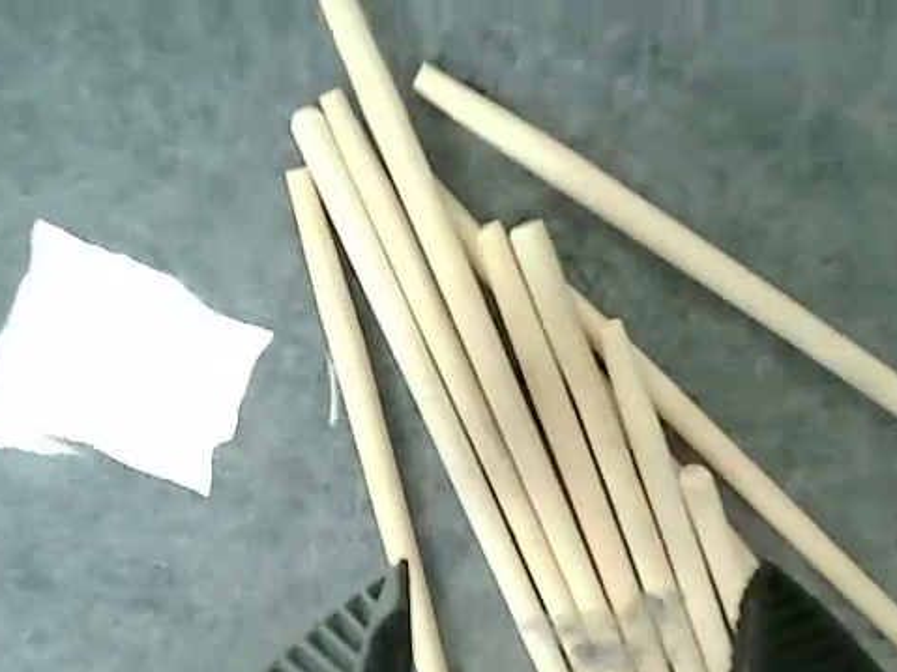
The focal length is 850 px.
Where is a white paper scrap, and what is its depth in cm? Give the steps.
Position in the image: (118, 358)
Edge pixels: (2, 330), (238, 408)
Size in the image = √((238 − 2)² + (408 − 330)²) = 249 px
Physical size ≈ 3.7 cm
Depth = focal length × physical size / size in the image = 850 × 3.7 / 249 = 12.6 cm
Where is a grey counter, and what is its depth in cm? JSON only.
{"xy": [73, 620], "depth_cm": 15.9}
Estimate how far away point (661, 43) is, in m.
0.11
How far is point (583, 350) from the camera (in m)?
0.12
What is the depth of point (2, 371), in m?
0.13
